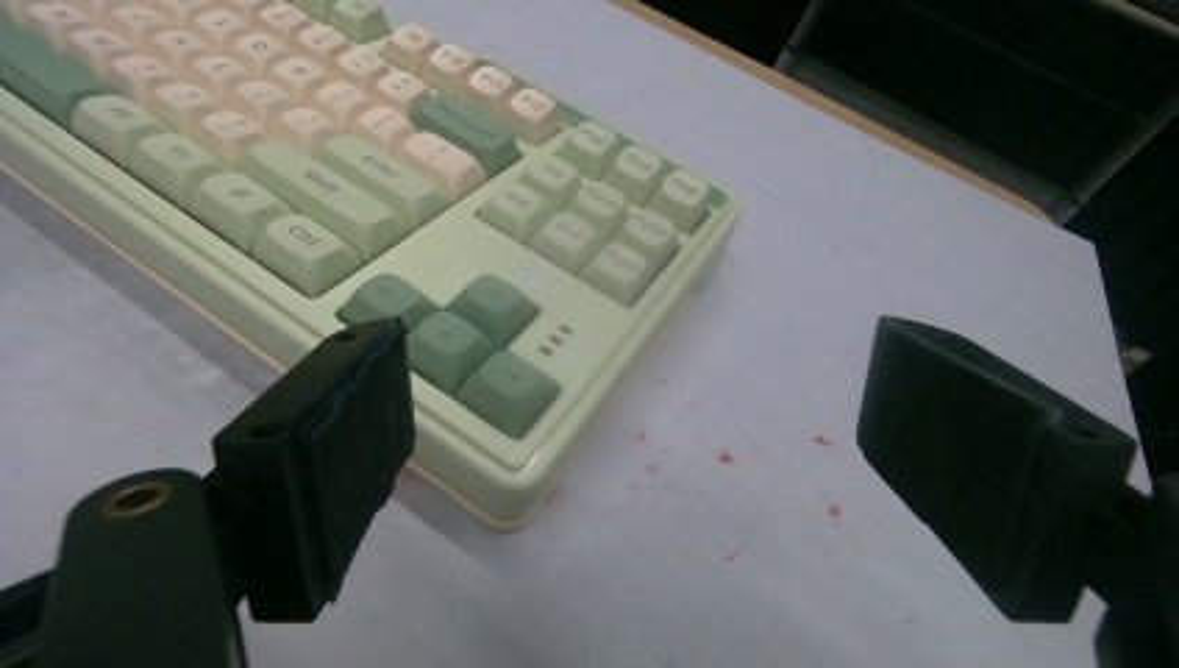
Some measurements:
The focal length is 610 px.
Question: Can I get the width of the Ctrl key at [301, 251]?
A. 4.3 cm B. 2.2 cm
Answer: B

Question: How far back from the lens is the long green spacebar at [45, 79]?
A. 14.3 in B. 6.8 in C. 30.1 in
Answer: B

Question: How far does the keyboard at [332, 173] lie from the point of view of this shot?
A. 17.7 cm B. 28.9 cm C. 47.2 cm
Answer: A

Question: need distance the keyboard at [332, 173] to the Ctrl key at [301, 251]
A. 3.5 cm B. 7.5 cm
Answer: A

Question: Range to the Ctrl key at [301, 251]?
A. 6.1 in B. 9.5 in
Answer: A

